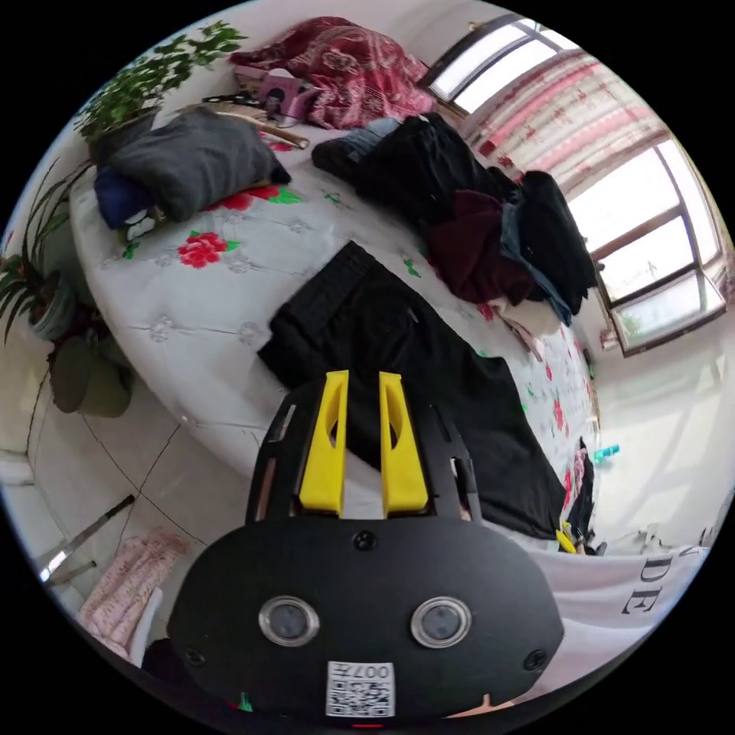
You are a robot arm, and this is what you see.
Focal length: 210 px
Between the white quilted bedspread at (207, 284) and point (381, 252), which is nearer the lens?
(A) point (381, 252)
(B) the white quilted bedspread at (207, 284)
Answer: B
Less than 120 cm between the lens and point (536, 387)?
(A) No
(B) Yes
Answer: B
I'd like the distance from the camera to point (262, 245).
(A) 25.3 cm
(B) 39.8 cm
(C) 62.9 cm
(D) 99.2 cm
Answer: A
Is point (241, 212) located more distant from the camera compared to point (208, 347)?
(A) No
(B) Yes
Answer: B
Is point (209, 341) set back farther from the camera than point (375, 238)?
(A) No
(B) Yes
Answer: A
